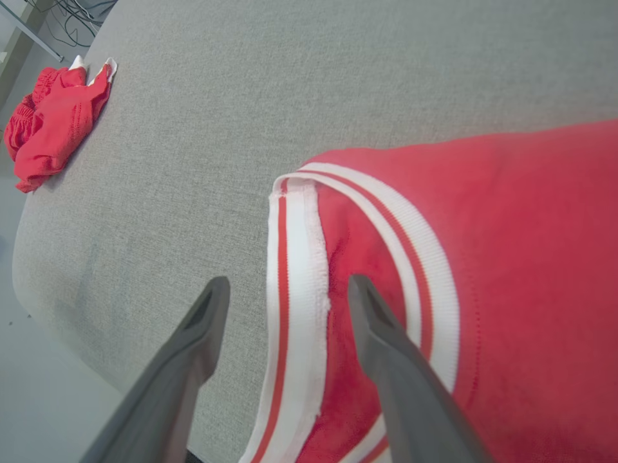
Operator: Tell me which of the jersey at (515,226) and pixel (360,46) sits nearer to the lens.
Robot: jersey at (515,226)
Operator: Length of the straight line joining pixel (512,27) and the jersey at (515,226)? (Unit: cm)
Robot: 10.2
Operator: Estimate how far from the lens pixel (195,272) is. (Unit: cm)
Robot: 19.5
